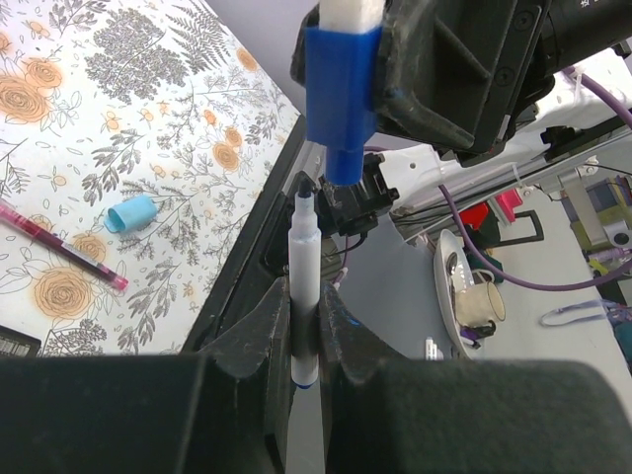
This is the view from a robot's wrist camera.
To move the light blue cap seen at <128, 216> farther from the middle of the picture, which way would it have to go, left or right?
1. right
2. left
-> 2
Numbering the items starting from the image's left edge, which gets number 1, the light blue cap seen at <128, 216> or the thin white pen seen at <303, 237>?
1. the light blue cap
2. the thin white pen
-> 1
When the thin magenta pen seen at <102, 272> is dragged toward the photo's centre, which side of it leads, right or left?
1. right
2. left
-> 1
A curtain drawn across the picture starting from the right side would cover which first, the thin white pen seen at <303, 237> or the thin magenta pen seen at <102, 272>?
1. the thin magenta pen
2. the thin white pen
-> 2
